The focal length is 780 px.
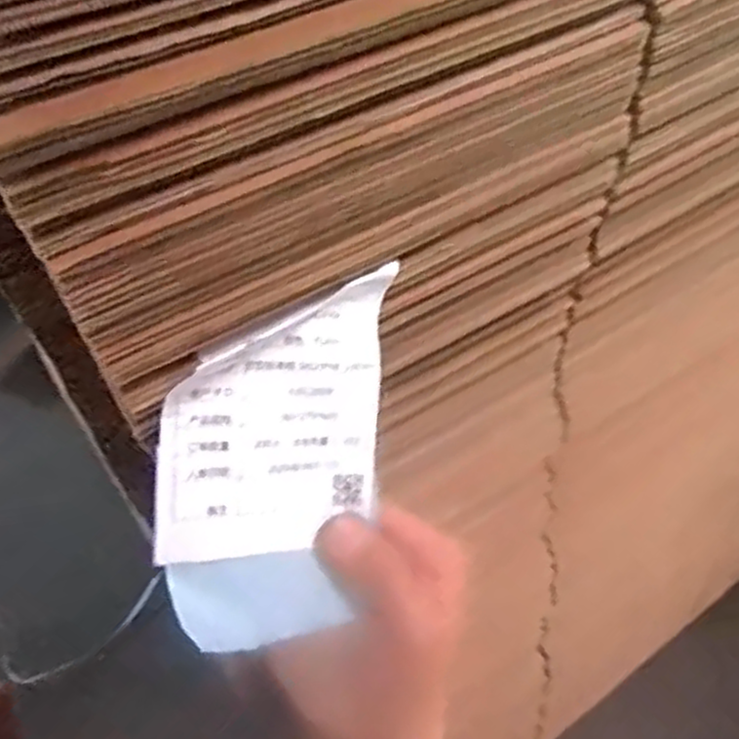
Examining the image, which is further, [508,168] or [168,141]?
[508,168]

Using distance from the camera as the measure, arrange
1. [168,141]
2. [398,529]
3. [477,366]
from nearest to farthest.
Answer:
[168,141], [398,529], [477,366]

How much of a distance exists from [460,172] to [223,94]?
0.114 meters

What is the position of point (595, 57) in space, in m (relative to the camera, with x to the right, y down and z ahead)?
(0.097, -0.134, 0.335)

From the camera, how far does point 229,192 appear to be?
28.2cm

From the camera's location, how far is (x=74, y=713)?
4.211ft

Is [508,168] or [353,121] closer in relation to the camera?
[353,121]

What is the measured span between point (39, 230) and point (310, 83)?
0.107m

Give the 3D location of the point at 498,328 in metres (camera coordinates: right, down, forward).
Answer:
(0.078, -0.025, 0.470)

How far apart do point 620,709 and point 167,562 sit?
1.710m

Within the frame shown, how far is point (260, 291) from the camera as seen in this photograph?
31.8 centimetres

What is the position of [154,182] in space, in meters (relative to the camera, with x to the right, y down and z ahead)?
(-0.074, -0.064, 0.268)

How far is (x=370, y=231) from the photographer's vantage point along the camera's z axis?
33.1 cm

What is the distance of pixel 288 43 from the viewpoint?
271 millimetres

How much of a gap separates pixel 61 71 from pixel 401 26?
12.1cm

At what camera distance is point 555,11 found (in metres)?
0.313

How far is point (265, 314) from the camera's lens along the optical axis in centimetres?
32.8

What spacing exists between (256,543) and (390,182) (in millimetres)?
171

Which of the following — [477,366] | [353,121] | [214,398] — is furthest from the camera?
[477,366]

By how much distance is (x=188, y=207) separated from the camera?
278 mm

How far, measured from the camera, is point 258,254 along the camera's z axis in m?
0.306
